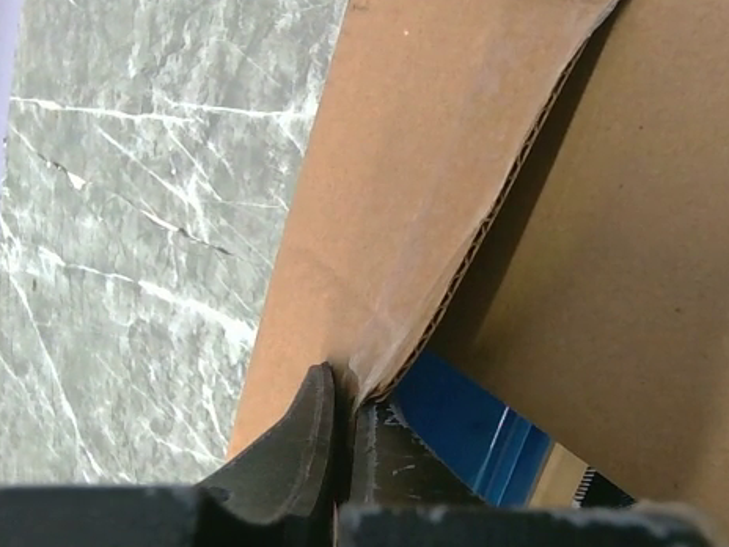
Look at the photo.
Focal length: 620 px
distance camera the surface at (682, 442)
0.114 m
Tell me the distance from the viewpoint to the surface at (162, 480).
0.379 m
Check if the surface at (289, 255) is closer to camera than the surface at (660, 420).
no
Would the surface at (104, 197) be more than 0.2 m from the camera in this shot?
yes
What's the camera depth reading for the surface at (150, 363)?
0.378 m
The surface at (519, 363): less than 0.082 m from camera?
no
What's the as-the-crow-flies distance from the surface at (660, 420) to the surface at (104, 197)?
0.360 m
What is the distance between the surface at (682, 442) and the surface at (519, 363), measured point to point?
0.035 m
